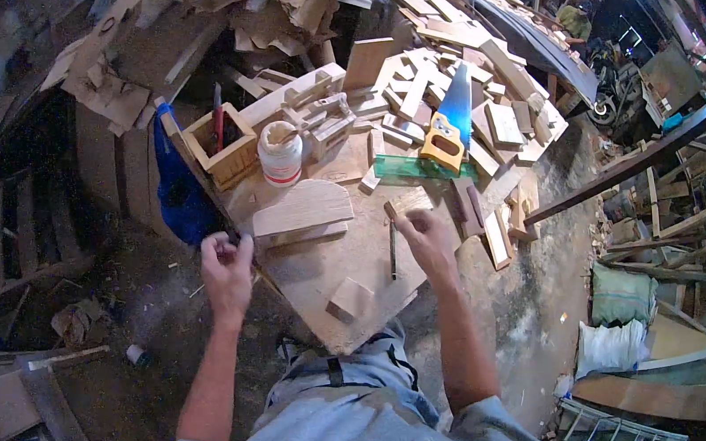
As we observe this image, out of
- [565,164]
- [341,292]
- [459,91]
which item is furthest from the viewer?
[565,164]

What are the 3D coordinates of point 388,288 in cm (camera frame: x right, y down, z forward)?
(7.0, 13.0, 51.1)

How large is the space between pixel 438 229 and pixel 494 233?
139.1 cm

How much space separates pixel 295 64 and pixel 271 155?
59.8 centimetres

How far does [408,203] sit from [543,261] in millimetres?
1770

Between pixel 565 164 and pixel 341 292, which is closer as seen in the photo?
pixel 341 292

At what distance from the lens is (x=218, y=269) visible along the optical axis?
342mm

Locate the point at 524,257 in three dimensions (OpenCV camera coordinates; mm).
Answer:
(1220, 255, 1641)

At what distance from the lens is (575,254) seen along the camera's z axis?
172.7cm

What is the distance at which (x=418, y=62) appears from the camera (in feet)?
2.272

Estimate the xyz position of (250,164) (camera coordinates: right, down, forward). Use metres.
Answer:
(-0.208, -0.115, 0.522)

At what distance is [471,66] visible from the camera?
2.200ft

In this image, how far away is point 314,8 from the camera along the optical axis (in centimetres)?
70.7

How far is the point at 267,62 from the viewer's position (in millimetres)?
770

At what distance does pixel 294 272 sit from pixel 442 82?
2.036 feet

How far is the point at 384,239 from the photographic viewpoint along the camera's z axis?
1.773 ft

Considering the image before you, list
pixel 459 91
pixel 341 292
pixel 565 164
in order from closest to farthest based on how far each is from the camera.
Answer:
pixel 341 292 → pixel 459 91 → pixel 565 164

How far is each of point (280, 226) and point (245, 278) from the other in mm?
104

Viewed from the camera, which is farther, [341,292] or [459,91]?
[459,91]

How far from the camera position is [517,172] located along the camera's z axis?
663 millimetres

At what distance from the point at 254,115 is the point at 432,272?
1.489ft

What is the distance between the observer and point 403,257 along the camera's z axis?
535 millimetres
